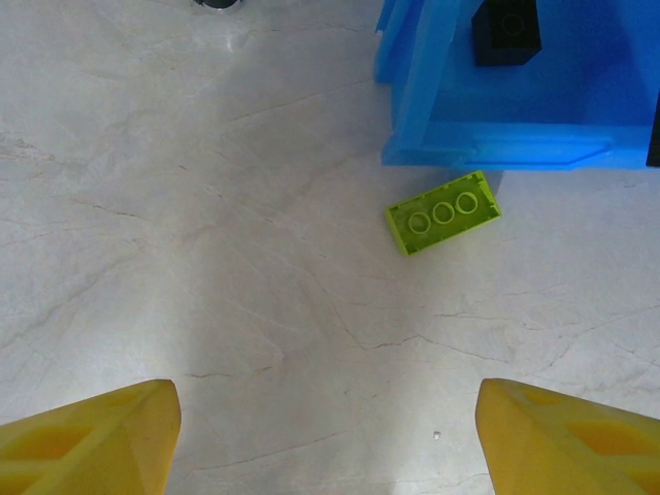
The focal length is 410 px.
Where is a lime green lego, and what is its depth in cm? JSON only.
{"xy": [457, 206], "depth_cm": 24.2}
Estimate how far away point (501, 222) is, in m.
0.256
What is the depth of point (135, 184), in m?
0.240
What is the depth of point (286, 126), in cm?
25.0
